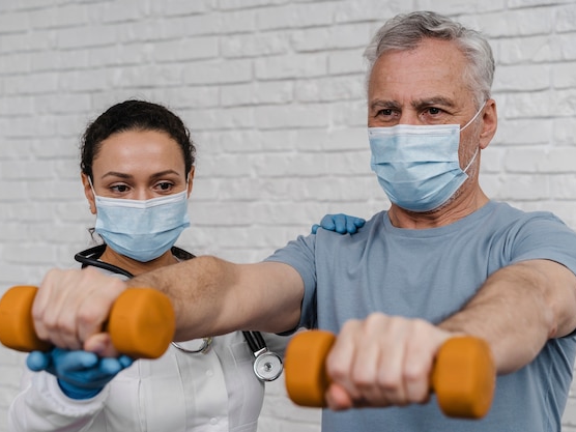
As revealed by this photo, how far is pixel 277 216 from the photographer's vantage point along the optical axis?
8.63 feet

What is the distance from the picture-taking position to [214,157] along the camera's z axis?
2.73 meters

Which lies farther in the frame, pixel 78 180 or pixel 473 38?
pixel 78 180

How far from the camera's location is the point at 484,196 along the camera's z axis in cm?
160

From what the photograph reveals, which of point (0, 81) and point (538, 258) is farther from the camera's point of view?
point (0, 81)

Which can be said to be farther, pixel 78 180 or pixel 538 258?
pixel 78 180

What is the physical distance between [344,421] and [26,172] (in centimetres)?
195

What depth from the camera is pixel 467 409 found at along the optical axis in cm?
76

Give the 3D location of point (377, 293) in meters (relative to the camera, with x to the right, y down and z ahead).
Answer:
(0.15, 0.13, 1.46)

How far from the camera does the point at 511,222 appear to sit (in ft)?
4.66

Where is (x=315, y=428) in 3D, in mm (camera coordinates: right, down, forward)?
(83, 639, 2595)

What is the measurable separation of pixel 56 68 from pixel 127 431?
1713mm

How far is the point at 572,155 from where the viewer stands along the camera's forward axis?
89.9 inches

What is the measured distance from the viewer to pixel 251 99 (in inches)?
105

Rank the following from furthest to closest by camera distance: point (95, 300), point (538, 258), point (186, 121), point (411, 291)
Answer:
point (186, 121) > point (411, 291) > point (538, 258) > point (95, 300)

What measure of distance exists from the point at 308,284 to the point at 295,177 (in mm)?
1097

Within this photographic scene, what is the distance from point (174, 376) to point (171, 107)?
4.11 ft

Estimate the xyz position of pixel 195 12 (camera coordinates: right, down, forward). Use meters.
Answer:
(-0.30, -0.65, 2.77)

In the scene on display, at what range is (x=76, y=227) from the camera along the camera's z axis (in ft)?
9.61

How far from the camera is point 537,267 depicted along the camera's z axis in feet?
3.70

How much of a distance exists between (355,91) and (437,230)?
111cm

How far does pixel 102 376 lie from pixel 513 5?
1705 mm

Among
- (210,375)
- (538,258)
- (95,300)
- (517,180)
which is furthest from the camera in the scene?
(517,180)
